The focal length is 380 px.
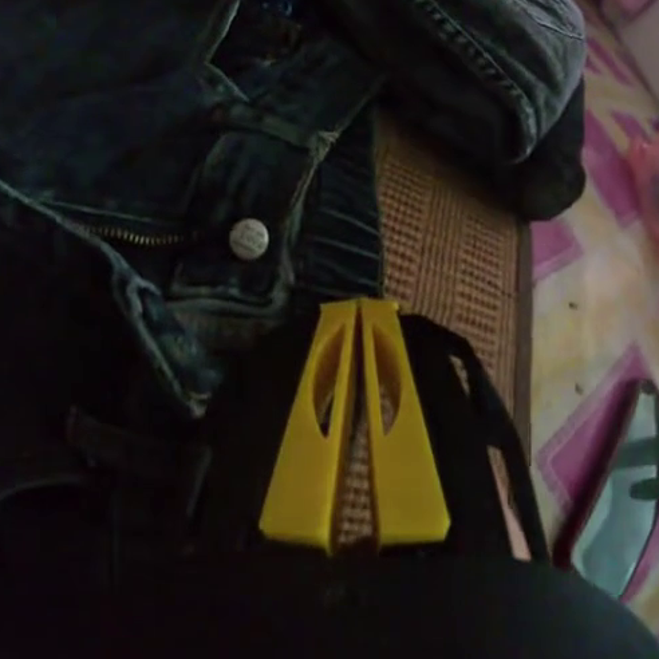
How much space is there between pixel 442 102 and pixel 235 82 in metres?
0.166

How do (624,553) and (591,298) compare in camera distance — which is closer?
(624,553)

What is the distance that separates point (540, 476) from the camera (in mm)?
271

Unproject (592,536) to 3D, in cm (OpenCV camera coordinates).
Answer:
(22.2, 18.4, 25.2)

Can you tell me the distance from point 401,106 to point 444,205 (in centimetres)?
9.8

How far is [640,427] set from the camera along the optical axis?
12.07 inches

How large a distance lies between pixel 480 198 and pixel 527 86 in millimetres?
115

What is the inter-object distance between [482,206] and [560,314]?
5.14 inches

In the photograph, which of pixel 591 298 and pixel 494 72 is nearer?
pixel 494 72

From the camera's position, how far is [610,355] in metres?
0.337

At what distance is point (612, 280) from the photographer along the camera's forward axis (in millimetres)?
376

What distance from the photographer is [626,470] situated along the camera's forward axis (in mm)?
284

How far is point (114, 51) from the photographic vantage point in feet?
0.744

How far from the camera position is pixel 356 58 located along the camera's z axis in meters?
0.275

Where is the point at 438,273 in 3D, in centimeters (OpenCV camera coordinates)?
(8.5, -4.3, 28.6)

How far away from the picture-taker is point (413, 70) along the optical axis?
10.34 inches

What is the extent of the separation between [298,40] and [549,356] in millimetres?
357

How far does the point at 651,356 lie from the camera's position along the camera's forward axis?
0.365 meters

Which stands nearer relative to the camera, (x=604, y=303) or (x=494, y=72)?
(x=494, y=72)

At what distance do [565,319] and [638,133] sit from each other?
63.6 cm

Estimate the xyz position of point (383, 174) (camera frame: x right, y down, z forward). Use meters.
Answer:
(0.044, -0.127, 0.294)
